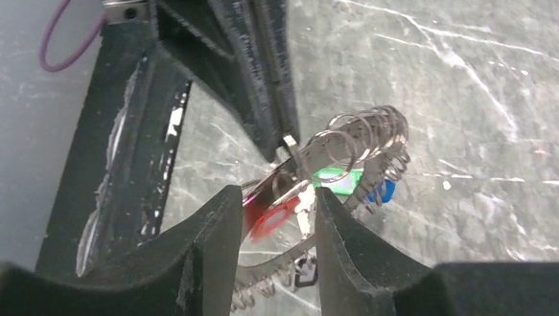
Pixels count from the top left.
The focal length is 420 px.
How far off is pixel x=437, y=141 from whoever took this picture (centimetres)? Reply in plain English.
Answer:
The camera is 36.3 cm from pixel x=437, y=141.
Nearer to camera: pixel x=318, y=25, or pixel x=300, y=282? Reply in plain English.
Answer:
Going with pixel x=300, y=282.
How far away does pixel x=195, y=133 sit from the point where this was shot (centimetres)? Reply in plain English.
Answer:
42.0 cm.
Pixel x=360, y=93 is how far from the camera (centimetres)? Reply in plain English.
Answer:
I'd say 39.3 cm.
How far does pixel x=407, y=36 sit from pixel x=360, y=93 (centimetres)? Reply in plain English.
Answer:
They're about 7.6 cm apart.
Estimate the distance from the camera to pixel x=453, y=68. Give it in centimetres. Reply in plain English.
Answer:
It's about 38.0 cm away.
what is distance of pixel x=407, y=36 to the camera
Give it in centimetres. Reply in plain English.
Answer:
Around 40.1 cm.
